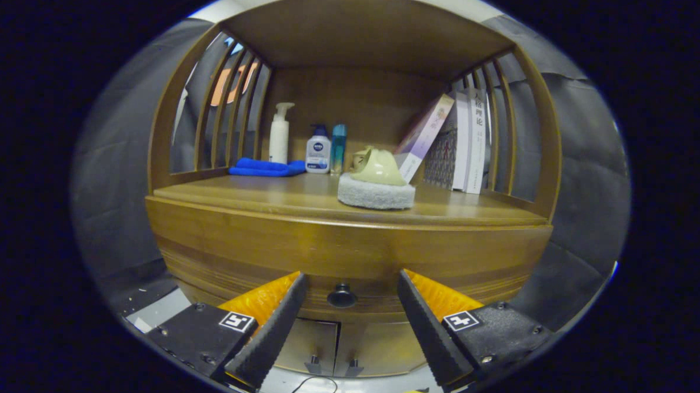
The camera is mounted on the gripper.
drawer (x, y): [345, 268]
more remote of point [407, 264] and point [457, 140]: Point [457, 140]
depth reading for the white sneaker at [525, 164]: Not in frame
blue cap pixel: [319, 131]
point [324, 83] depth (from camera): 0.446 m
